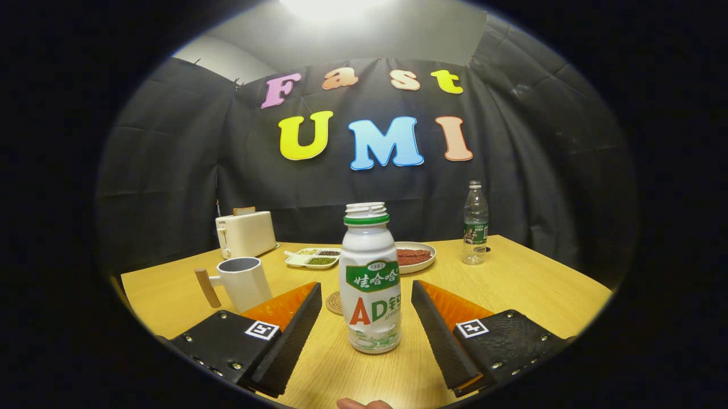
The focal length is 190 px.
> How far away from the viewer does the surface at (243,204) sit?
approximately 87.2cm
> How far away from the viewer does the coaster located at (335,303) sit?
approximately 27.9cm
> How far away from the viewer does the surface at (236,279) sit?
approximately 18.8cm
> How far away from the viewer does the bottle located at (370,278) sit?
approximately 14.0cm
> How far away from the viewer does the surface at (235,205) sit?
approximately 87.7cm
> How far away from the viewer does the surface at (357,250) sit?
approximately 14.2cm
